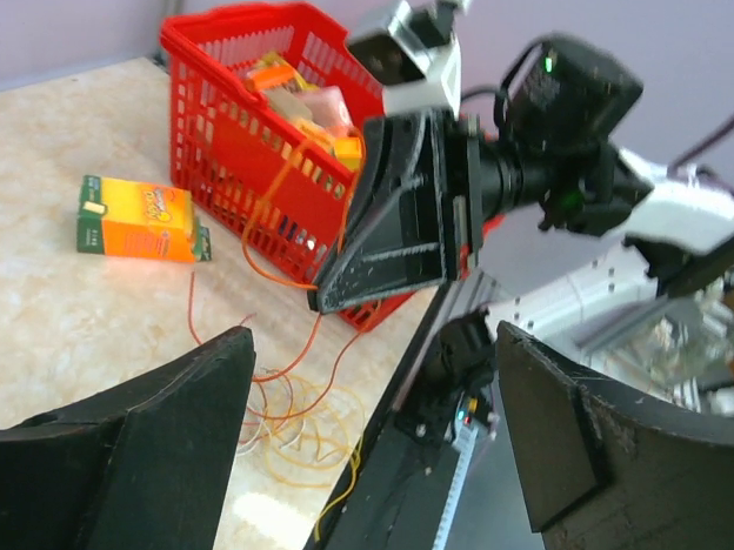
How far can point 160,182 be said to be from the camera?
69.1 cm

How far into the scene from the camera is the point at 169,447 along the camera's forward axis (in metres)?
0.089

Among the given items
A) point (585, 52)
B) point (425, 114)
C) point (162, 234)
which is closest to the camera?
point (425, 114)

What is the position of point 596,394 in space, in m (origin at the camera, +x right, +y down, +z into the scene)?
(0.044, 0.023, 0.087)

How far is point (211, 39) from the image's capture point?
1.936ft

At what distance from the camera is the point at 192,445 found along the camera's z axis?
99 millimetres

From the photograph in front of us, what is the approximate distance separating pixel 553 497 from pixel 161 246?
22.78 inches

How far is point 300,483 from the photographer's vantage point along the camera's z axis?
513mm

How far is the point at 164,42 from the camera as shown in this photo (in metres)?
0.519

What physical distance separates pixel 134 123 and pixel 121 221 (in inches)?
11.32

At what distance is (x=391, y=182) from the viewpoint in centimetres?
25.7

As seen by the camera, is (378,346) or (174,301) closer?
(174,301)

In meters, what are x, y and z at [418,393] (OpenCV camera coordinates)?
(0.072, 0.167, 0.648)

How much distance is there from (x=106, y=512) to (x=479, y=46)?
76.3cm

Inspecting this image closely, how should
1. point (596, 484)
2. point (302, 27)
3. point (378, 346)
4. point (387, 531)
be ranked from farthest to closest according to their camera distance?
1. point (302, 27)
2. point (378, 346)
3. point (387, 531)
4. point (596, 484)

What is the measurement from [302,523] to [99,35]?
0.821 m

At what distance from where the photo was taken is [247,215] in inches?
25.54

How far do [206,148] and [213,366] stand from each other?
1.833 feet

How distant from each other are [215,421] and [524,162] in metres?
0.268

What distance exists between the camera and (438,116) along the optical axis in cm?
25.4

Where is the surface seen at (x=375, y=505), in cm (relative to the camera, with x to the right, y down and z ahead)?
(1.0, 26.9, 53.1)

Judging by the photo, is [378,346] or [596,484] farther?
[378,346]

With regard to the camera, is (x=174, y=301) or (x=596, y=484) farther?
(x=174, y=301)
